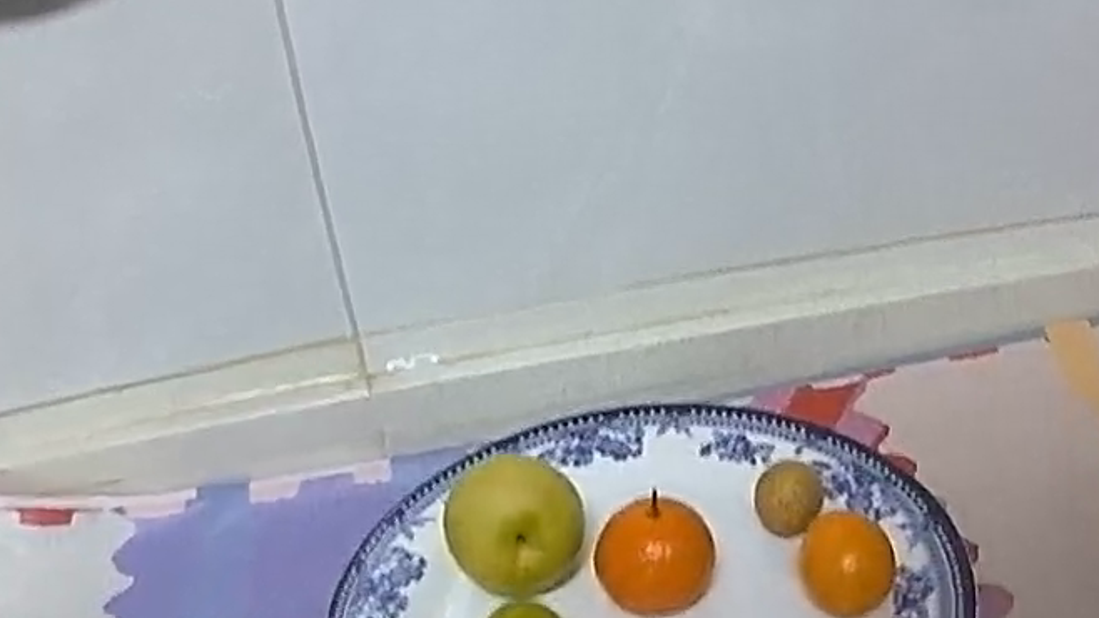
What gripper opening do I need for the orange seen at (658, 557) (cm)? Leave out the unit.
Answer:
4.0
Quick check: the big green fruit seen at (510, 518) wider than 3.6 centimeters? Yes or no?
Answer:
yes
Estimate the true distance between the big green fruit seen at (510, 518) and the orange seen at (658, 557). Report lengths in cm. Leave out the unit.
Answer:
5.2
Guess how far the orange seen at (658, 557) is from the lens. Report lengths in cm. Leave out the unit.
Answer:
33.3
Report the depth value at the big green fruit seen at (510, 518). Report lengths in cm. Leave out the unit.
Answer:
34.6
